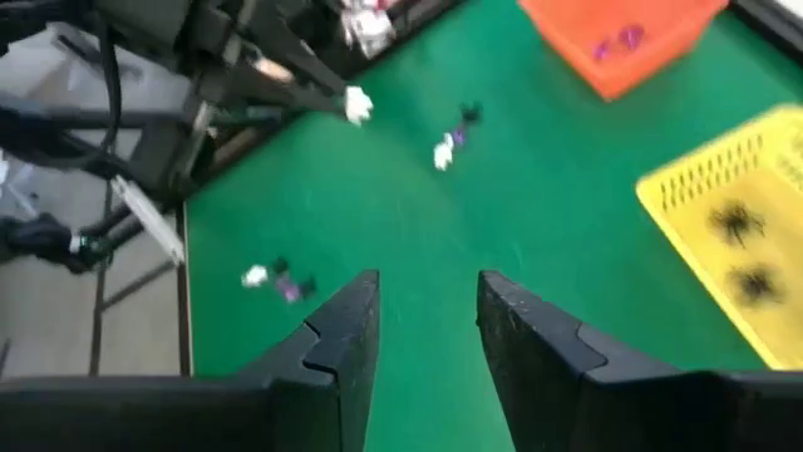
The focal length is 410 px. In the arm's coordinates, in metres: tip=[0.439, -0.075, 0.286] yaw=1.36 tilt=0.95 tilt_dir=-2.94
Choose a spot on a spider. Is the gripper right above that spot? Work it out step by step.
Spider: at (754, 281)
Where the gripper would land: (582, 387)
Offset right in the picture ≈ 0.130 m
Offset up in the picture ≈ 0.065 m
Picture right, in the arm's axes = (cos(yaw), sin(yaw)) = (cos(1.36), sin(1.36)) = (0.209, 0.978)
Picture up, in the arm's axes = (-sin(yaw), cos(yaw)) = (-0.978, 0.209)
Move = offset right · picture right + offset up · picture up = 0.130 · (0.209, 0.978) + 0.065 · (-0.978, 0.209) = (-0.036, 0.141) m
Goal = tip + move = (0.439, -0.075) + (-0.036, 0.141) = (0.403, 0.066) m
Length of the move = √((-0.036)² + 0.141²) = 0.146 m
Lined up (within 0.02 m)? 0.146 ≥ 0.02, so no
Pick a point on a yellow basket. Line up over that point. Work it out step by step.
Yellow basket: at (720, 199)
Where the gripper would land: (582, 387)
Offset right in the picture ≈ 0.130 m
Offset up in the picture ≈ 0.133 m
Picture right, in the arm's axes = (cos(yaw), sin(yaw)) = (cos(1.36), sin(1.36)) = (0.209, 0.978)
Picture up, in the arm's axes = (-sin(yaw), cos(yaw)) = (-0.978, 0.209)
Move = offset right · picture right + offset up · picture up = 0.130 · (0.209, 0.978) + 0.133 · (-0.978, 0.209) = (-0.103, 0.155) m
Goal = tip + move = (0.439, -0.075) + (-0.103, 0.155) = (0.336, 0.080) m
Length of the move = √((-0.103)² + 0.155²) = 0.186 m
Lined up to begin with (within 0.02 m)? 0.186 ≥ 0.02, so no
